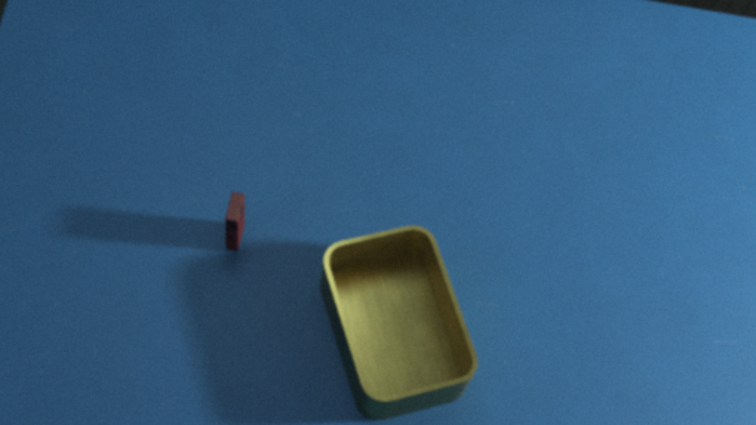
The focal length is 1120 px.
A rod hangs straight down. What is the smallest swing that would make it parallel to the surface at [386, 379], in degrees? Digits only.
90
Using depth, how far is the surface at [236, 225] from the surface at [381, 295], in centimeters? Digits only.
17.1
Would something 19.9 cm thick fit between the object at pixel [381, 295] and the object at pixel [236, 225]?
No.
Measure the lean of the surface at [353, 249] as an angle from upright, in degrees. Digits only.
1
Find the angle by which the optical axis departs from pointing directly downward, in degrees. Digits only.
28
